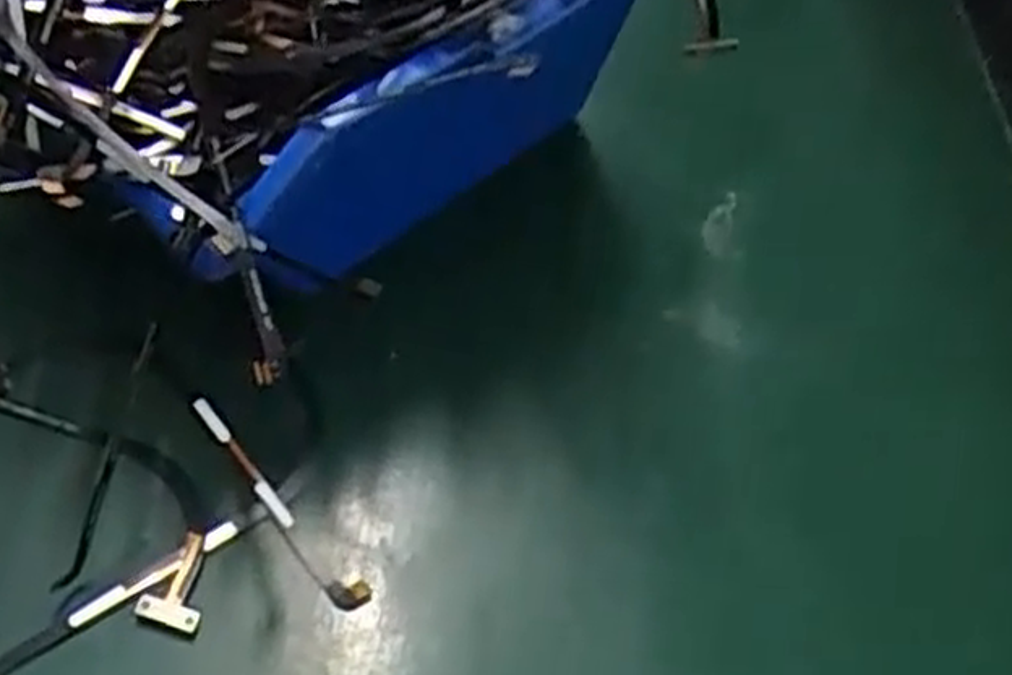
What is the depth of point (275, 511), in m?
0.22
